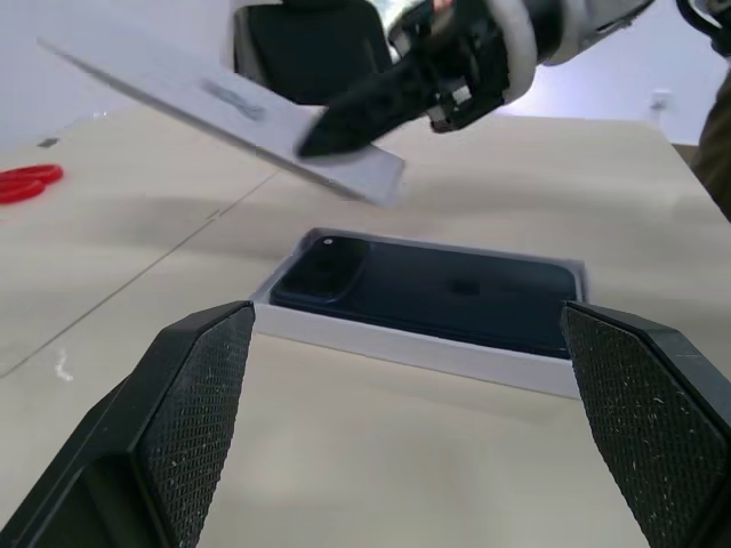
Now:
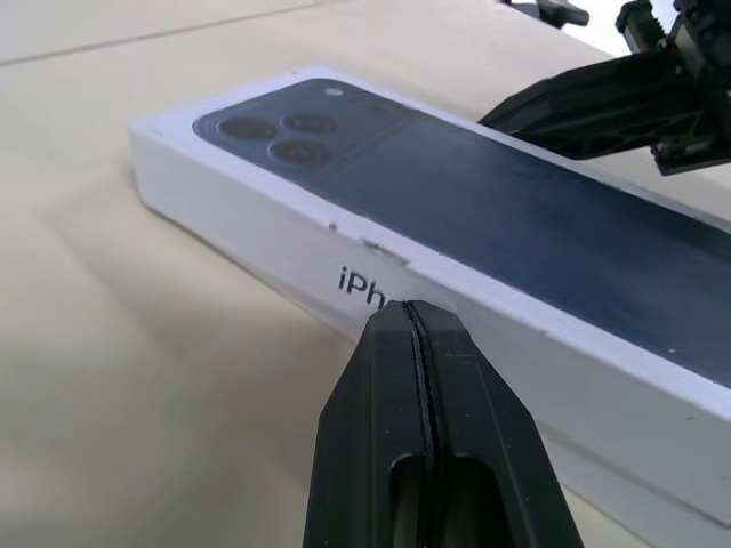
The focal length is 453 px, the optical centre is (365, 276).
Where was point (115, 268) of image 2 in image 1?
[252, 354]
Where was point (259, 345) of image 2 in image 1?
[343, 364]
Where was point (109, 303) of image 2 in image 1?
[258, 370]
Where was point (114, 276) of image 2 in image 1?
[254, 358]
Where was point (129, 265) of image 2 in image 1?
[258, 351]
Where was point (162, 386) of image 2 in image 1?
[304, 396]
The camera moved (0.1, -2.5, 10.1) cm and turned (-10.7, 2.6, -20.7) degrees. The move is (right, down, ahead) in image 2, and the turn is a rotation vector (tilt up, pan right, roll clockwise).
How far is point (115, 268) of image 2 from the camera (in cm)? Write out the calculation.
Same point in image 1: (252, 354)
Lens distortion: small
With the camera's turn undone = (252, 354) rotated by (10.7, -2.6, 20.7) degrees = (226, 222)
Shift in x = 226 - 115 = 111 px
Pixels from centre = 226 - 365 = -139 px
Depth = (focal length · move right - pixels from centre · move ahead) / shift = (453 · 0.1 - (-139) · 10.1) / 111 = (45.3 - (-1403.9)) / 111 = 1449.2 / 111 = 13.1 cm
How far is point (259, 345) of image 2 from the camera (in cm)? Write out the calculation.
Same point in image 1: (343, 364)
Lens distortion: small
With the camera's turn undone = (343, 364) rotated by (10.7, -2.6, 20.7) degrees = (309, 263)
Shift in y = 263 - 345 = -82 px
Pixels from centre = 263 - 276 = -13 px
Depth = (focal length · move down - pixels from centre · move ahead) / shift = (453 · (-2.5) - (-13) · 10.1) / (-82) = (-1132.5 - (-131.3)) / (-82) = -1001.2 / (-82) = 12.2 cm
